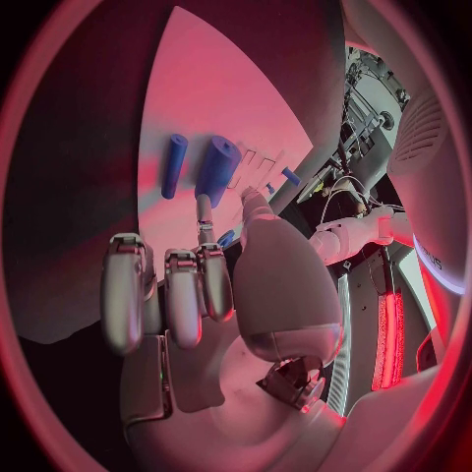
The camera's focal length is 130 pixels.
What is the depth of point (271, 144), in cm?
18.1
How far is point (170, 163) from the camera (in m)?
0.092
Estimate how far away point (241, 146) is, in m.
0.143
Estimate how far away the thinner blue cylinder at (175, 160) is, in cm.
9.6
